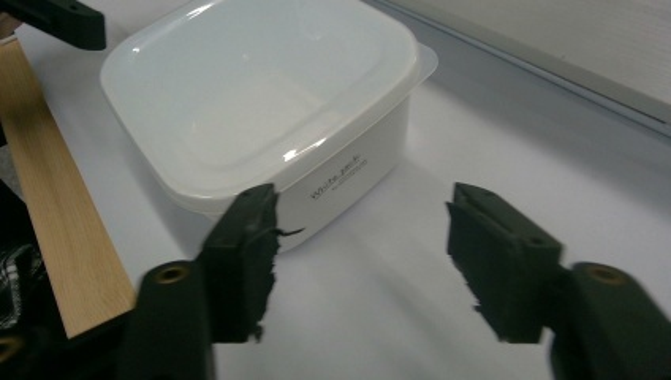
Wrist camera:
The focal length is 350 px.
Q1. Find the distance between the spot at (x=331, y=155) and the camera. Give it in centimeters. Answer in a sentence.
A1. In this image, the depth of the spot at (x=331, y=155) is roughly 12.6 cm.

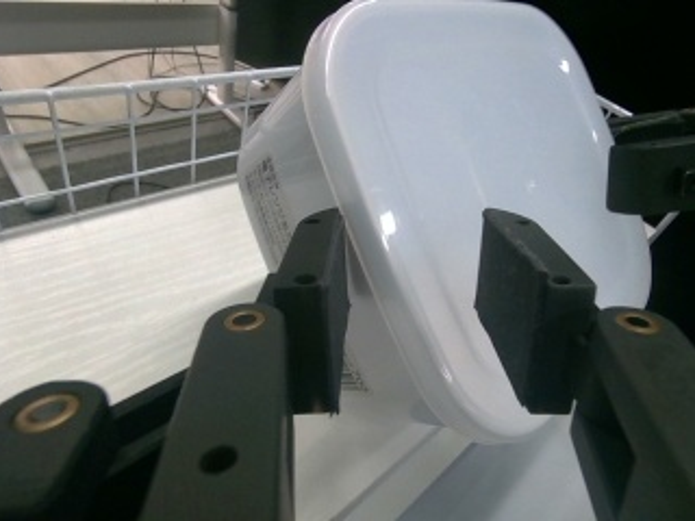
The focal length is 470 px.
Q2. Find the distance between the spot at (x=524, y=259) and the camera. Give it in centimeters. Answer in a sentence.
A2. In this image, the depth of the spot at (x=524, y=259) is roughly 8.9 cm.

